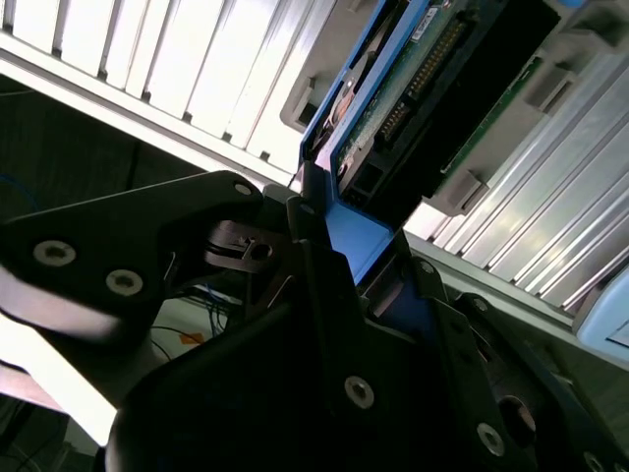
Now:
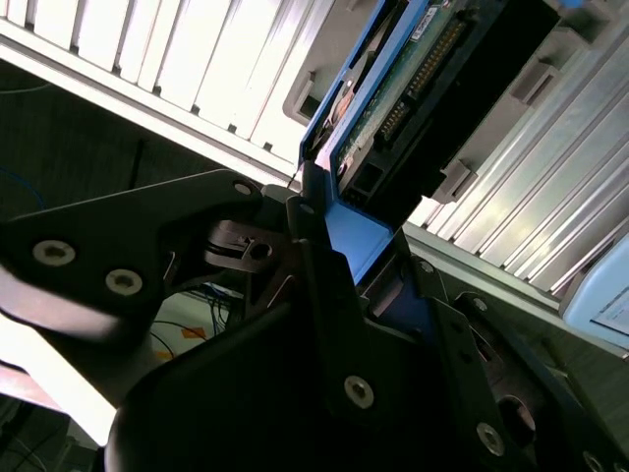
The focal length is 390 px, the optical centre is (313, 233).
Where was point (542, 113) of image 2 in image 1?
[557, 121]
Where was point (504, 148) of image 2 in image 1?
[517, 158]
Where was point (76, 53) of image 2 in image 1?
[58, 57]
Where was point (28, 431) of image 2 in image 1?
[24, 437]
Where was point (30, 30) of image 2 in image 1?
[9, 33]
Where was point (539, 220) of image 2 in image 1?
[553, 232]
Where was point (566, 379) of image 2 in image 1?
[571, 385]
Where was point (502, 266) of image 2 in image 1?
[512, 281]
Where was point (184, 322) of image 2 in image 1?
[182, 327]
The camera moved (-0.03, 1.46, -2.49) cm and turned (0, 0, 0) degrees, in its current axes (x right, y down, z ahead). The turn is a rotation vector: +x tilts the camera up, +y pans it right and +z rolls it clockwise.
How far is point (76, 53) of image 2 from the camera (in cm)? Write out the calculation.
Match in image 1: (58, 57)
Lens distortion: small
Corrected for the turn = (58, 57) rotated by (0, 0, 0) degrees = (58, 57)
Parallax in x = 58 - 76 = -18 px
Pixels from centre = 58 - 313 = -255 px
Depth = (focal length * move right - pixels from centre * move ahead) / parallax = (390 * (-0.03) - (-255) * (-2.49)) / (-18) = (-11.7 - 634.95) / (-18) = -646.65 / (-18) = 35.9 cm
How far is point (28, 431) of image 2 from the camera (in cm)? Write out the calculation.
Match in image 1: (24, 437)
Lens distortion: small
Corrected for the turn = (24, 437) rotated by (0, 0, 0) degrees = (24, 437)
Parallax in y = 437 - 431 = 6 px, too small to triangulate
Depth by eye: about 179.7 cm
